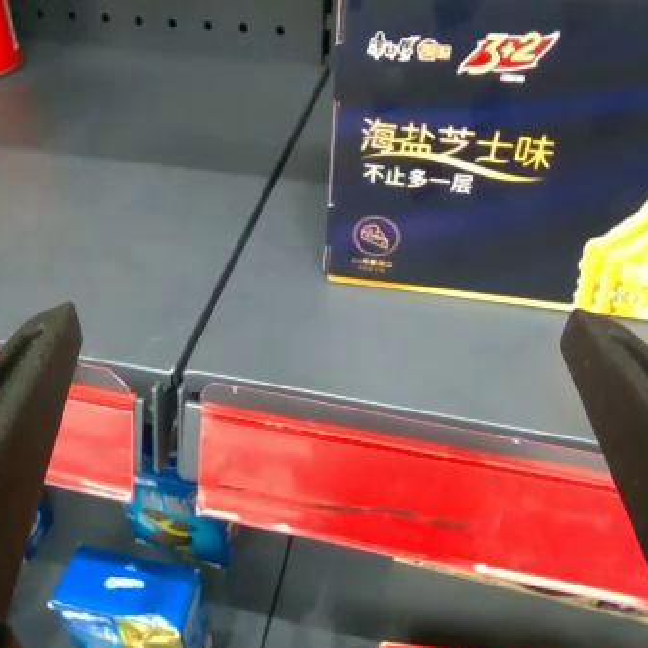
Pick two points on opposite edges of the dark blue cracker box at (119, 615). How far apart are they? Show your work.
Actual size ≈ 12.3 cm
Edge pixels: (51, 601), (207, 633)
Size in the image = √((207 − 51)² + (633 − 601)²) = 159 px
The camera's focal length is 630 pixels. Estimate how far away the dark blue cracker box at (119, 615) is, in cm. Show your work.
Depth = focal length × actual size ÷ size in the image = 630 × 12.3 ÷ 159 = 48.7 cm
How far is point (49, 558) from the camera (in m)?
0.583
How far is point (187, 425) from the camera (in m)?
0.214
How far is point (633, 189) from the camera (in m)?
0.198
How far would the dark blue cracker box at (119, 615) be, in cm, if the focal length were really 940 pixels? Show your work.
Depth = focal length × actual size ÷ size in the image = 940 × 12.3 ÷ 159 = 72.7 cm
